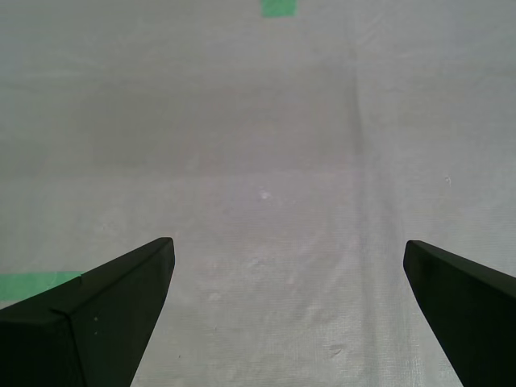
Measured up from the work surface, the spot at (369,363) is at 0.0 in.
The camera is 9.0 in above the work surface.
